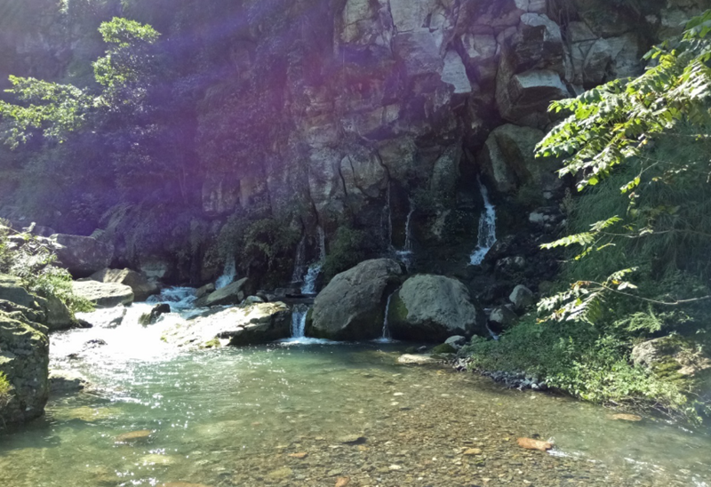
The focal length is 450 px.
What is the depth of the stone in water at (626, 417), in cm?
501.2
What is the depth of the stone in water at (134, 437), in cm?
442.6
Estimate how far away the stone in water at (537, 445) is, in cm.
424.2
